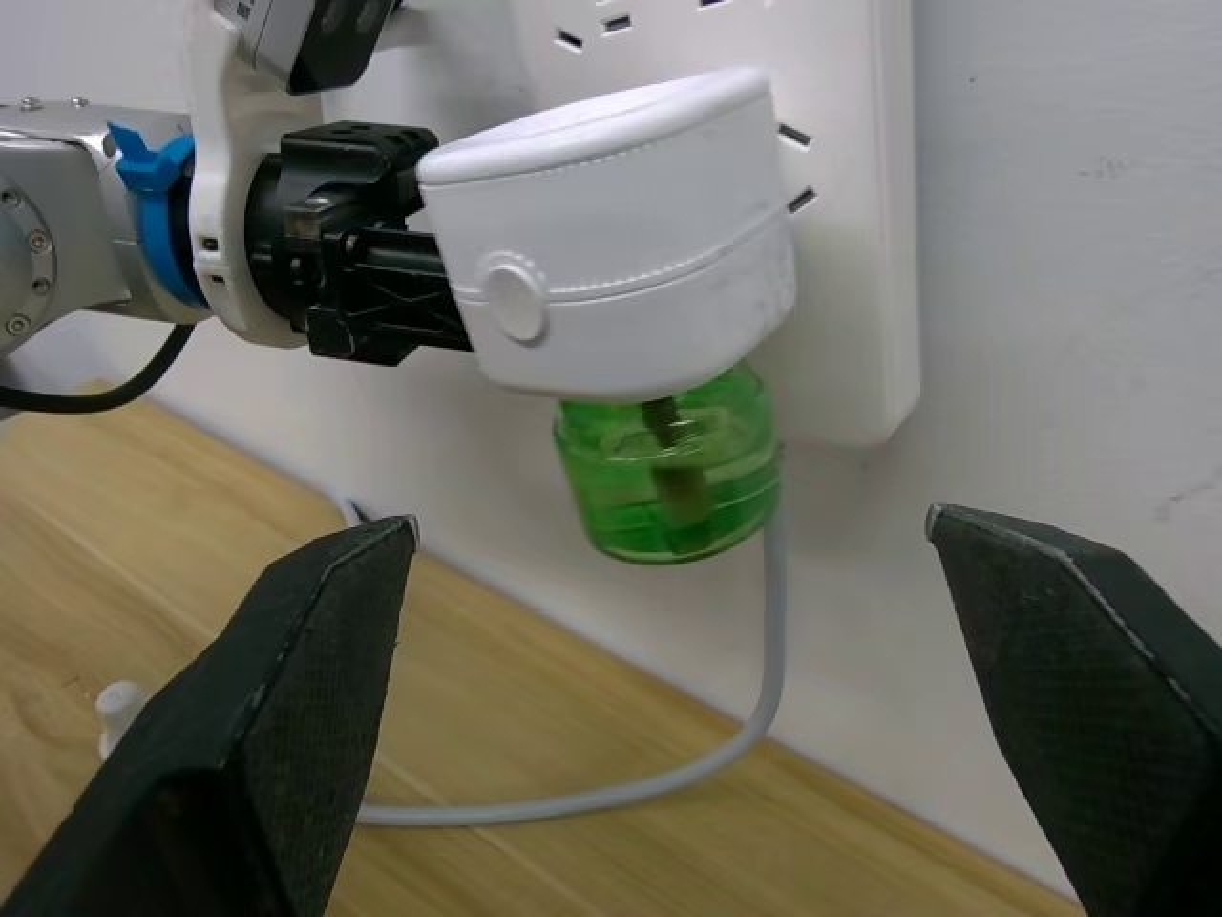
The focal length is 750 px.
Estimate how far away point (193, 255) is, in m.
0.204
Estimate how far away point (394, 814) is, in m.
0.311
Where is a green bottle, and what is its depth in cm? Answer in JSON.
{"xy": [673, 476], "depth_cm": 15.0}
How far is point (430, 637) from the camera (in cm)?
38.5
